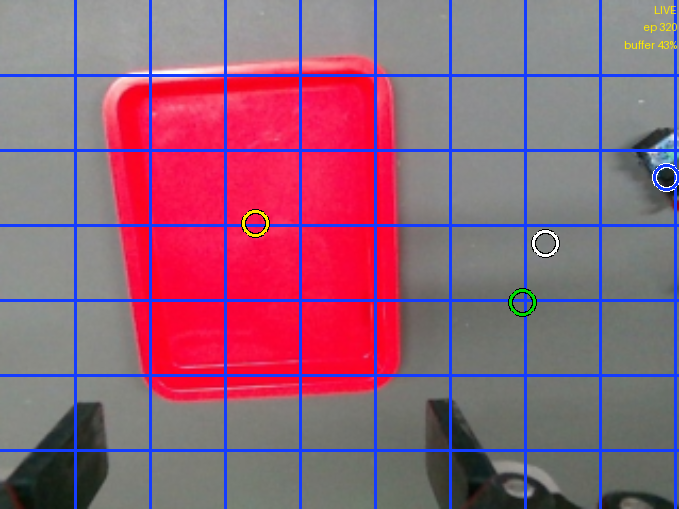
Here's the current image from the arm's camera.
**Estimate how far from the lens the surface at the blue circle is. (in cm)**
Around 53.7 cm

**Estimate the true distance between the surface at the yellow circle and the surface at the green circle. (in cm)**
Around 29.1 cm

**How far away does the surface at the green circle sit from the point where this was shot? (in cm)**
Around 59.2 cm

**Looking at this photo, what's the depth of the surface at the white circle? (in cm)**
Around 57.5 cm

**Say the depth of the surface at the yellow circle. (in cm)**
Around 55.1 cm

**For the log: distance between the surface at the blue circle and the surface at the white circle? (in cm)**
Around 12.4 cm

